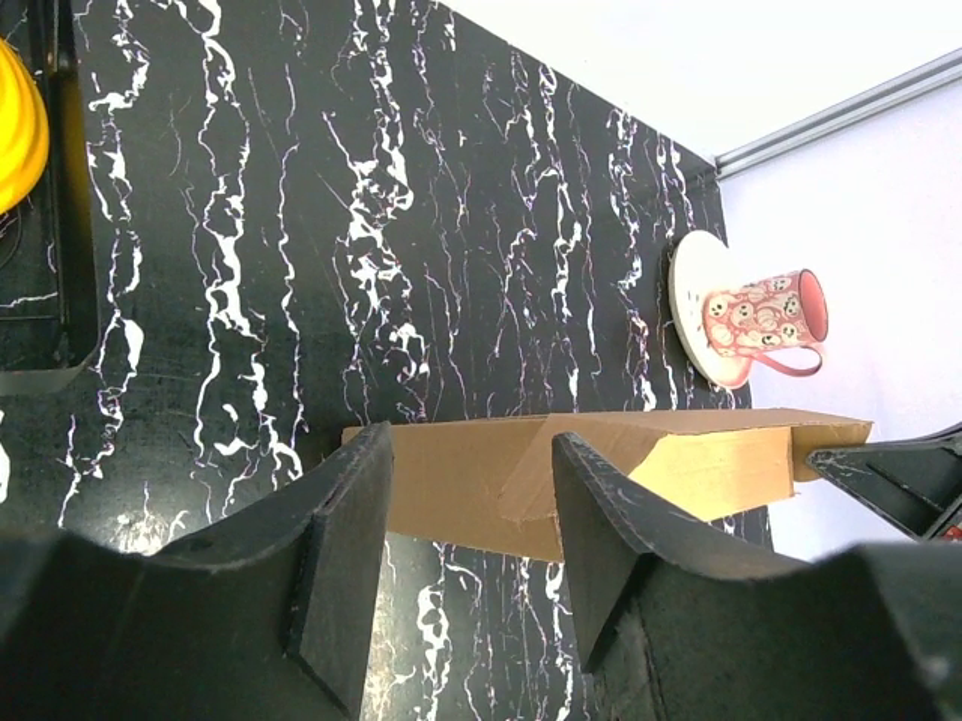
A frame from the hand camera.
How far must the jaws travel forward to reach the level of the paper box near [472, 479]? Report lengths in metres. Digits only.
0.053
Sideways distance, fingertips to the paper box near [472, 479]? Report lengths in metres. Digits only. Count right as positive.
-0.003
